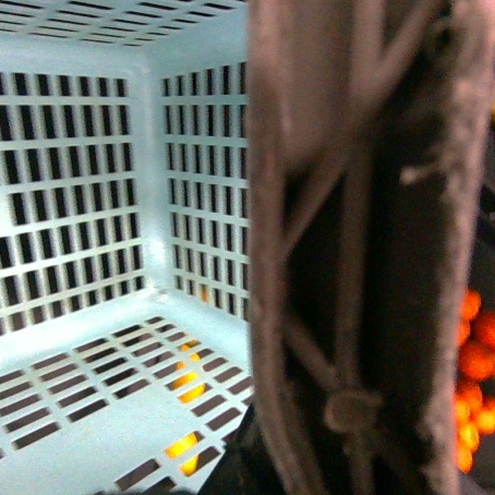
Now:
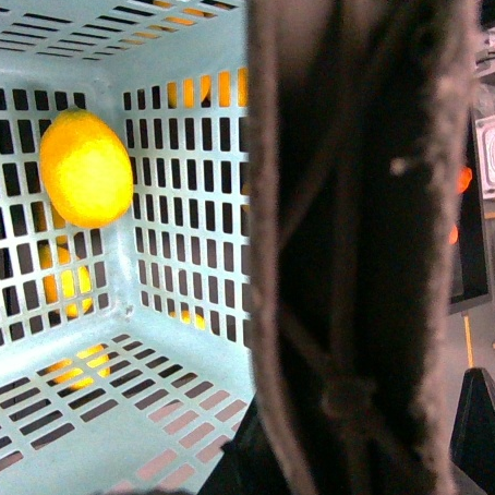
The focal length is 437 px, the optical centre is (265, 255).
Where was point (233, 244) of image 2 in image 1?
hidden
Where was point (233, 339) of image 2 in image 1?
hidden
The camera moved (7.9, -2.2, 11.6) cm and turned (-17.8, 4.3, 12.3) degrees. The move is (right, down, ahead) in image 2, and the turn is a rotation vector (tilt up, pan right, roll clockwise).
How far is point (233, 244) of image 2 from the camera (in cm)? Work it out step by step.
Same point in image 1: hidden, so can't triangulate
Depth by eye ~ 28.9 cm
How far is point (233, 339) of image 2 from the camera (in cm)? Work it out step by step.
Same point in image 1: hidden, so can't triangulate
Depth by eye ~ 30.5 cm
